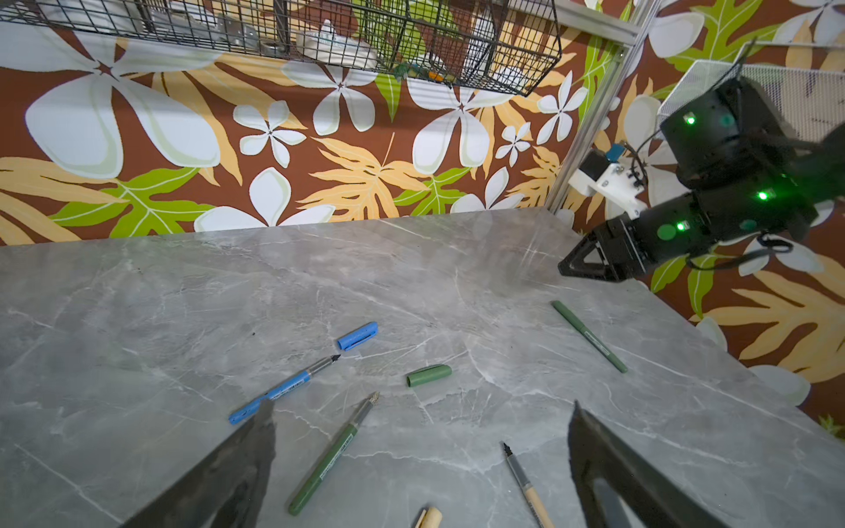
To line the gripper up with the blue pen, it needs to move 136 mm to the left.
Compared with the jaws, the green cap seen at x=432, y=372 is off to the right.
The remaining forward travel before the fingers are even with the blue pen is 175 mm.
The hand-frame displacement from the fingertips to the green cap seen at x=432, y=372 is 15 mm to the right, 194 mm down and 207 mm forward.
